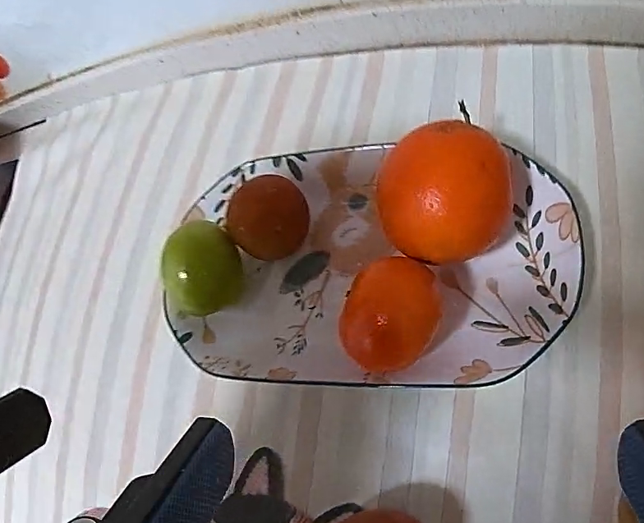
Q1. What's nearer the camera in this picture, pixel (411, 185) or pixel (77, 245)?
A1. pixel (411, 185)

Q2. Looking at this photo, is pixel (316, 0) or pixel (498, 196) farther from where the picture was taken?
A2. pixel (316, 0)

Q3. Estimate the distance from the camera to pixel (219, 338). Roughly is fine.
A3. 13 in

Q4. Give the depth of pixel (621, 164) relative to the camera. Roughly is fine.
A4. 11 in

